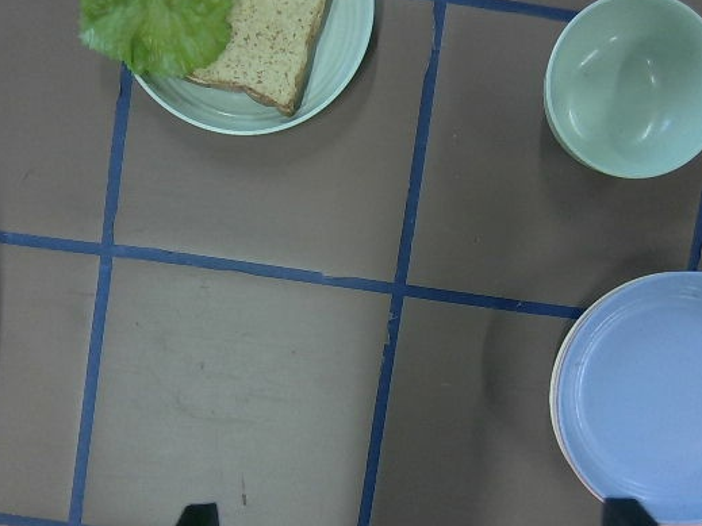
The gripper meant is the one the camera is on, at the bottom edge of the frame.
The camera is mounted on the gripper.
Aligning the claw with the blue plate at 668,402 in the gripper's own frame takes 249 mm right and 75 mm down.
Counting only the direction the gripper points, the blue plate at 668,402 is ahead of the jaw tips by 359 mm.
